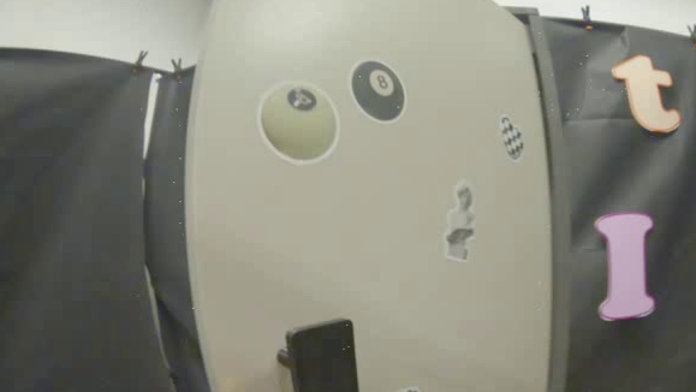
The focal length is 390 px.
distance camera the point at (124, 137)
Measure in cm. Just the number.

117.1

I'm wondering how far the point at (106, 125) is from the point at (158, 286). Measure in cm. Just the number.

64.1

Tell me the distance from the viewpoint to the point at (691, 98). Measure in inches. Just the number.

31.4

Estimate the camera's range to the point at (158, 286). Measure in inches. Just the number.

44.3

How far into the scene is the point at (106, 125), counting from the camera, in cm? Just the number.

112.6

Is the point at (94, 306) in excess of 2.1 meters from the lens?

no

